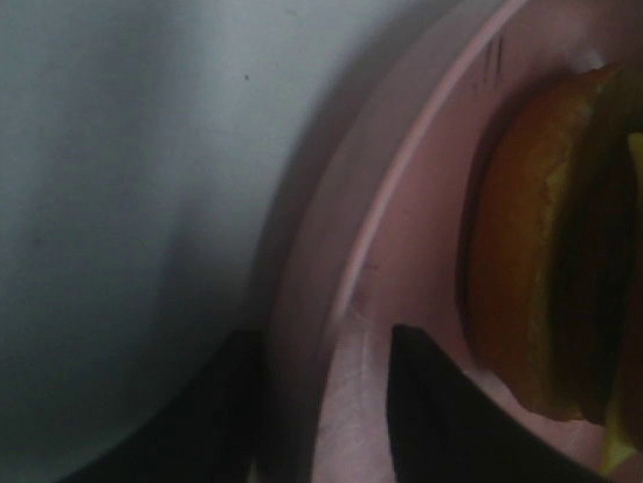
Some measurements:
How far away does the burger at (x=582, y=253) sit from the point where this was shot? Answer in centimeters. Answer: 14.5 cm.
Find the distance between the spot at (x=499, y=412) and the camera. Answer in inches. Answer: 3.4 in.
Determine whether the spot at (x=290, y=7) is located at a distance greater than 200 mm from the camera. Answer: No.
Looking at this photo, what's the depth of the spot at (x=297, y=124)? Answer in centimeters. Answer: 11.3 cm.
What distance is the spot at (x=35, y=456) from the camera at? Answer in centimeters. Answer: 9.5 cm.
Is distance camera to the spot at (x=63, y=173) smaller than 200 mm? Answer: Yes.
